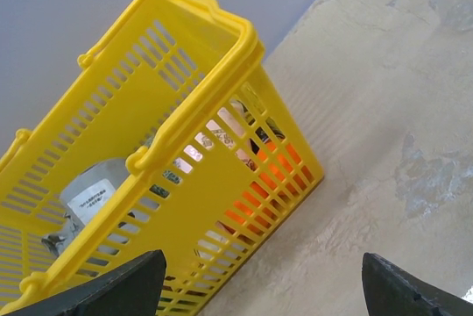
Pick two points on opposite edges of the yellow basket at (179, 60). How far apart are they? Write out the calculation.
Real size ≈ 35.5 cm
Edge pixels: (56, 105), (234, 271)
Apparent size = √((234 - 56)² + (271 - 105)²) = 243 px
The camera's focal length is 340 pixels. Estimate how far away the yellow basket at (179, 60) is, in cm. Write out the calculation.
Distance = focal length · real size / apparent size = 340 · 35.5 / 243 = 49.7 cm
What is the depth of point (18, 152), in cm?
49.5
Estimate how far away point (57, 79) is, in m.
0.509
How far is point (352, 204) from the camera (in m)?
0.441
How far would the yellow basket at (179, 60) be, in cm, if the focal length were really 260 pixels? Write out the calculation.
Distance = focal length · real size / apparent size = 260 · 35.5 / 243 = 38.0 cm
